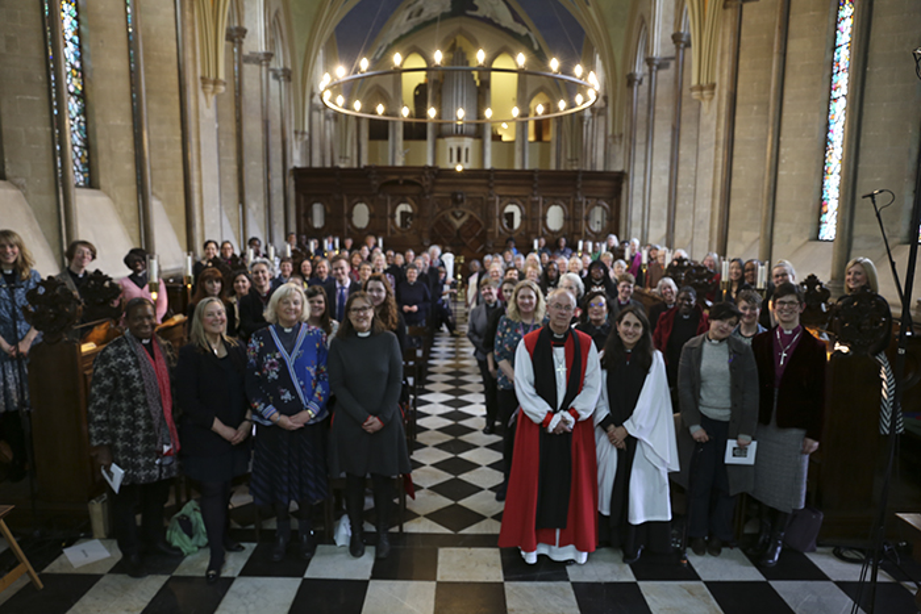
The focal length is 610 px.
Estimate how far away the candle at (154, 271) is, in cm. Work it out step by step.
Edges: (153, 255), (153, 283)
Actual size ≈ 24.3 cm
Size in the image = 283 - 255 = 28 px
Distance = focal length × actual size / size in the image = 610 × 24.3 / 28 = 529.4 cm
